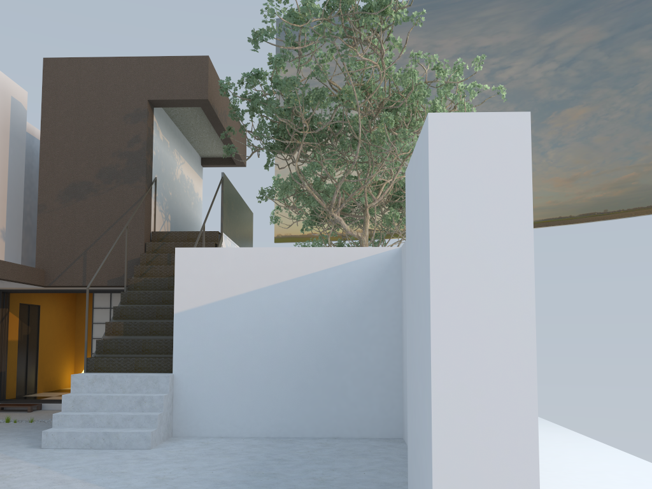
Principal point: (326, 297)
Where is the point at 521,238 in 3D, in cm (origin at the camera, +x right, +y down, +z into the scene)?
(92, -28, 264)

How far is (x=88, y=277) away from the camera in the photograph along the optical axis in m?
8.95

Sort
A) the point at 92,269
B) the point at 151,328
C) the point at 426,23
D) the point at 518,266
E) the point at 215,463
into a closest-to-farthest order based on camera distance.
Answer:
the point at 518,266, the point at 215,463, the point at 151,328, the point at 92,269, the point at 426,23

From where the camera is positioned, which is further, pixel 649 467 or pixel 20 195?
pixel 20 195

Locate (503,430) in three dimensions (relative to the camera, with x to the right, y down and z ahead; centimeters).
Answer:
(82, 61, 258)

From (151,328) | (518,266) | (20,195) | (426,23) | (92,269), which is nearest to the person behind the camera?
(518,266)

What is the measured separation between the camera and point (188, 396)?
21.8 ft

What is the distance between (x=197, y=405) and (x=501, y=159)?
4998 mm

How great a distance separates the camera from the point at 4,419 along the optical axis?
27.4ft

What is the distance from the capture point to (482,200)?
8.71 ft

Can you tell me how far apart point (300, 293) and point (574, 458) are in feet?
18.1

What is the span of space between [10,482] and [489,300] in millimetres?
4097

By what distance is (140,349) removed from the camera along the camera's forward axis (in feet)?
23.4

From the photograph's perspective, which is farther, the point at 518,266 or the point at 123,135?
the point at 123,135

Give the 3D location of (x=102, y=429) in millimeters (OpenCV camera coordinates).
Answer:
(-2388, 1411, 6016)

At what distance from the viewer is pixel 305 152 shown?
8701 mm

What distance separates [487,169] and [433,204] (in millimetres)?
307

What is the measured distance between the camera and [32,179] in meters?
12.2

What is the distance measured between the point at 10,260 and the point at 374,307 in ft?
23.2

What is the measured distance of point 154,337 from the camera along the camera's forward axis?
7.38 m

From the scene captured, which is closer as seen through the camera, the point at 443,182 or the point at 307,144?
the point at 443,182

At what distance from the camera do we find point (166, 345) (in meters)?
7.12

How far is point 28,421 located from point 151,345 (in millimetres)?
2808
